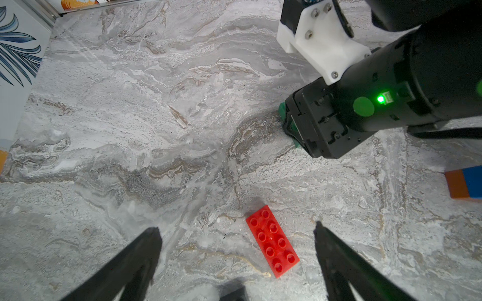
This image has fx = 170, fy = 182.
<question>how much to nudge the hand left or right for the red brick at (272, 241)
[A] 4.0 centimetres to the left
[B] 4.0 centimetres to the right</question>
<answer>[B]</answer>
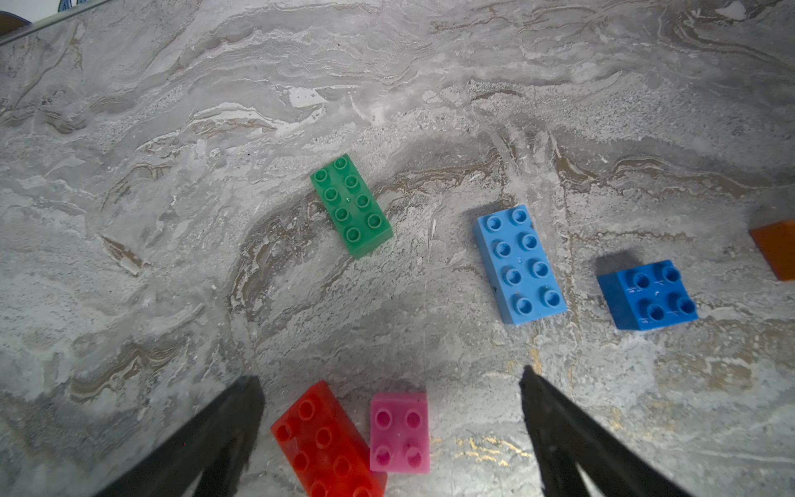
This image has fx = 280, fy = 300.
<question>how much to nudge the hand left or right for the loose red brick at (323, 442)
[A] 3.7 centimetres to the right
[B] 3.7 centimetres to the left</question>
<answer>[B]</answer>
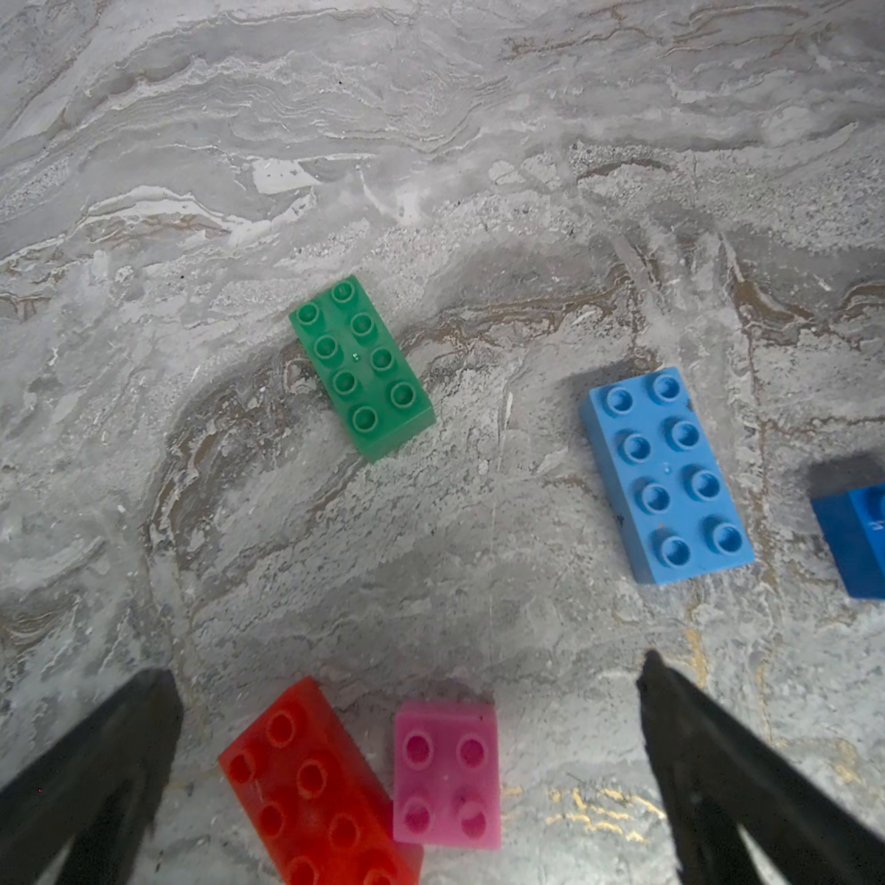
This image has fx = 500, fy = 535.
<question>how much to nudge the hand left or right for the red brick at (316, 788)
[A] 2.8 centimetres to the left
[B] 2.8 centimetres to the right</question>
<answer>[A]</answer>
